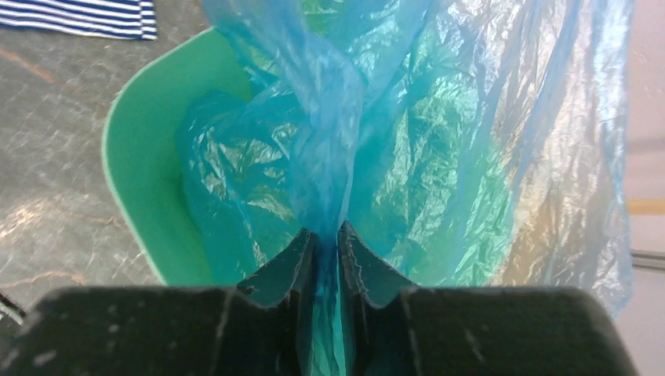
what depth is the surface at [297, 254] at
Report lengths in inches.
That's 4.0 in.
Depth estimate for the surface at [178, 154], please. Report lengths in inches.
Around 7.3 in.
The surface at [410, 165] vs the surface at [38, 125], which is nearer the lens?
The nearer one is the surface at [410, 165].
Distance of the surface at [345, 26] from the lens? Report lengths in inches.
Close to 7.9 in.
How far does the camera sit from the surface at [19, 298]? Report lengths in inches.
Approximately 12.8 in.
Please tell me the depth of the surface at [30, 233] as seen from the camera. Report lengths in inches.
Maybe 13.0 in.
